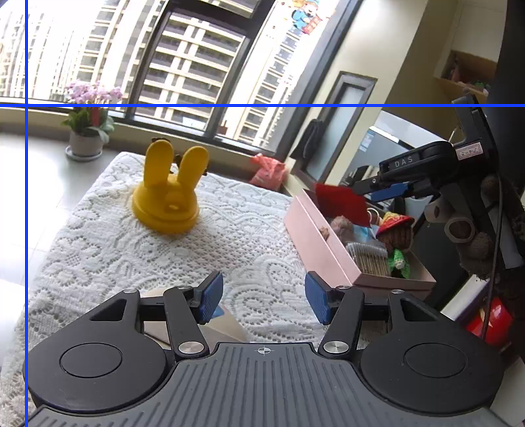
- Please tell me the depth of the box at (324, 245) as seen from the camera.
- 301 millimeters
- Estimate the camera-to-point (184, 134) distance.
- 1748 millimeters
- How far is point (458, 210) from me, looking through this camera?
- 201 millimeters
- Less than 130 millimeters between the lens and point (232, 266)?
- no
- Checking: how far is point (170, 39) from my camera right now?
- 1318 millimeters
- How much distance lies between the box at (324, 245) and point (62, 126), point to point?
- 1900 millimeters
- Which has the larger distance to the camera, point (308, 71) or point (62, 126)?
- point (308, 71)
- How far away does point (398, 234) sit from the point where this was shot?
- 339 millimeters
